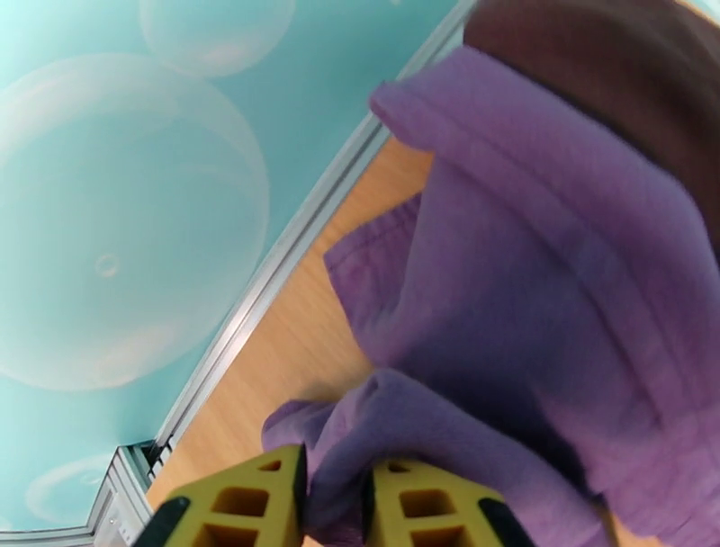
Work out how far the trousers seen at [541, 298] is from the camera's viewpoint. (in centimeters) 11.7 centimeters
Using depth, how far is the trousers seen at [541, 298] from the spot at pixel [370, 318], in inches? 4.2 inches
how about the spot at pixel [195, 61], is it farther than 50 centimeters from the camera nope
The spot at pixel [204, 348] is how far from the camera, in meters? 0.354 meters
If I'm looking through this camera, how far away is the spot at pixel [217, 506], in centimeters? 6.2 centimeters
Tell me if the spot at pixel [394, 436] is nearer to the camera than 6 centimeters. nope
